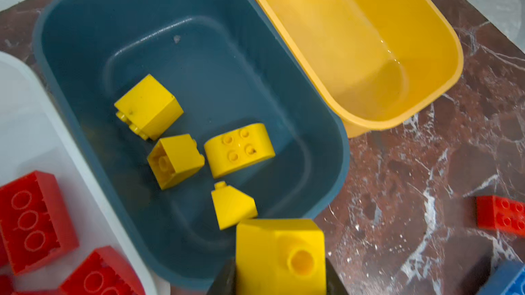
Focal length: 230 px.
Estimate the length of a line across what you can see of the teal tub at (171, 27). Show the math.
True size ≈ 16.4 cm
Opposite edges: (91, 168), (283, 43)
Size in pixels = √((283 - 91)² + (168 - 43)²) = 229 px
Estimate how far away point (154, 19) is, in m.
0.235
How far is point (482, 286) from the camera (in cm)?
23.0
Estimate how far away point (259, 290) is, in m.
0.076
